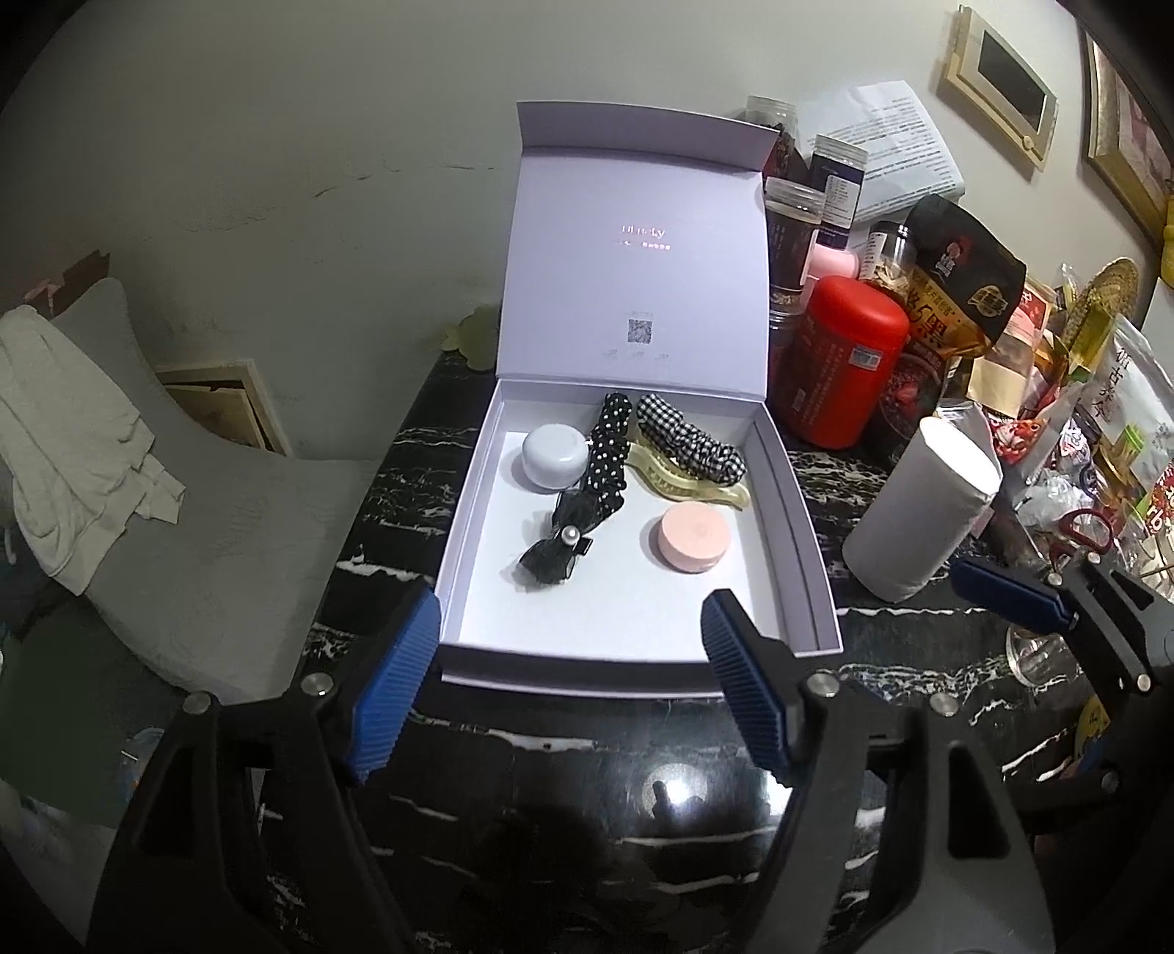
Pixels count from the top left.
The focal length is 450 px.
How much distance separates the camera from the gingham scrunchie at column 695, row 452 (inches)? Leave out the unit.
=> 12.4
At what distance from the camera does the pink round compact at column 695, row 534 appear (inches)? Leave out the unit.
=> 11.6
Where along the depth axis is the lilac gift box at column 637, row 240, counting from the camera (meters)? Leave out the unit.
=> 0.337
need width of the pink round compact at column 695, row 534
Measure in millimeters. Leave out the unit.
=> 50
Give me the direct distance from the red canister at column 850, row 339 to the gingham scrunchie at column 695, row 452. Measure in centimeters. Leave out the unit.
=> 17.6
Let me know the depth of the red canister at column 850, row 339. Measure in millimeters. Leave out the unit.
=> 318
